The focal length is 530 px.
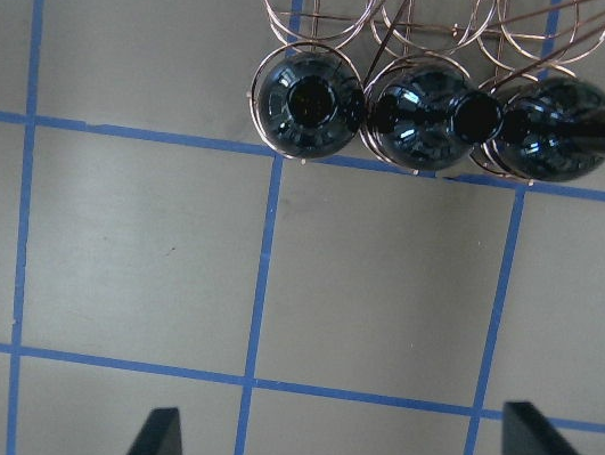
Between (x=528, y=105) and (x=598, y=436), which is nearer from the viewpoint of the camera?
(x=528, y=105)

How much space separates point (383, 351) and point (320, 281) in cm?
9.8

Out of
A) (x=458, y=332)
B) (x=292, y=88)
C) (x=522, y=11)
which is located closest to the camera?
(x=292, y=88)

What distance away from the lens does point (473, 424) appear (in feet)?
1.811

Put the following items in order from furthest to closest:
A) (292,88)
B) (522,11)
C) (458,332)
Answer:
(458,332) → (522,11) → (292,88)

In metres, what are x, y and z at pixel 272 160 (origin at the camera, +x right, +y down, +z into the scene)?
(-0.029, -0.066, 0.513)

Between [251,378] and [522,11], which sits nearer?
[522,11]

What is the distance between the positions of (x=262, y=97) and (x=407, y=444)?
0.401 meters

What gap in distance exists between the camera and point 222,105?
1.657 feet

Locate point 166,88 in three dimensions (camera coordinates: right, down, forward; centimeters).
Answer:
(-13.0, -13.4, 50.4)

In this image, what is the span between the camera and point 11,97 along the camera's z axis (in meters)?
0.509

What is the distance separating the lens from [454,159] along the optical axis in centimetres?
35.0

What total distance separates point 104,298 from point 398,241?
0.304 m

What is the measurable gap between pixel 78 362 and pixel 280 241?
24.9 centimetres

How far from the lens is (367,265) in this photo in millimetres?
527

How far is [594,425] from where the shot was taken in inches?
21.61

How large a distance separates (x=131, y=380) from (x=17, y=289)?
150 mm

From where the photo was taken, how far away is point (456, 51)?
488 millimetres

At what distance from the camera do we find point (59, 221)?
0.528 metres

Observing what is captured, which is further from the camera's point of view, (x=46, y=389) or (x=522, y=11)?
(x=46, y=389)

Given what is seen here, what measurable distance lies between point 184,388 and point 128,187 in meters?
0.216

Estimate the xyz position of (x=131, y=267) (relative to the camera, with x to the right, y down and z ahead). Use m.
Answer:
(-0.173, 0.040, 0.534)

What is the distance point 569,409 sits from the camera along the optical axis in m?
0.546
